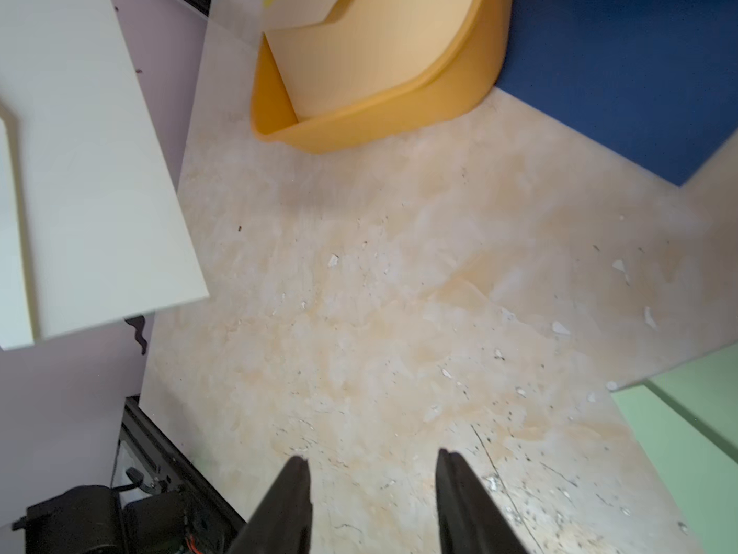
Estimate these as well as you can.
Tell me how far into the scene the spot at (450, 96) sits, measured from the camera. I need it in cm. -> 23.0 cm.
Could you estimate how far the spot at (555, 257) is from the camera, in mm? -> 207 mm.
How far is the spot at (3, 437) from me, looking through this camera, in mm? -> 552 mm.
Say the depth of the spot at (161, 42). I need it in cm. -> 65.8 cm.
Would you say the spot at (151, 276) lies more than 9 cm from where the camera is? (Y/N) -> Y.
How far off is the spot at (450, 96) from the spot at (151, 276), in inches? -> 8.4 in.
